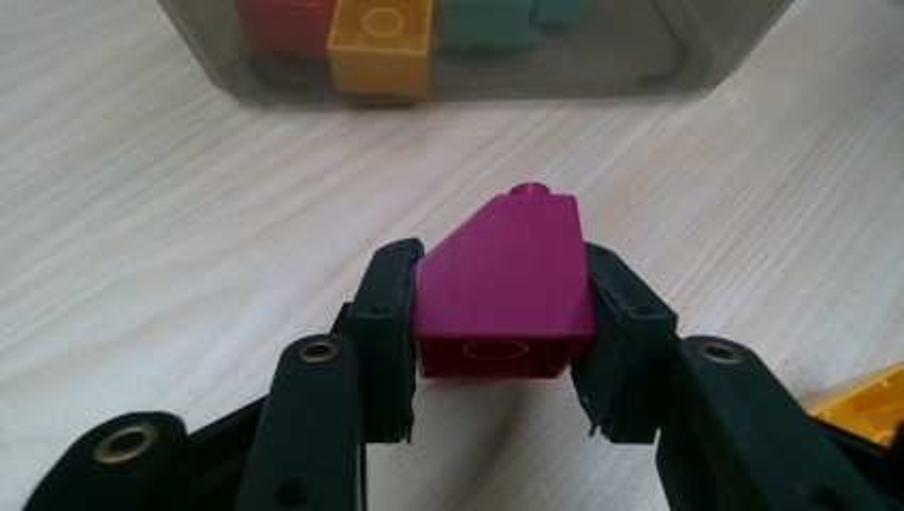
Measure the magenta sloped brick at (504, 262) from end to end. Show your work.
Actual span ≈ 4.2 cm
Edges: (504, 194), (504, 377)
Span in pixels = 377 − 194 = 183 px
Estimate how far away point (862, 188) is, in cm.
15.5
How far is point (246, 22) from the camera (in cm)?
13.6
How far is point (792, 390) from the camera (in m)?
0.12
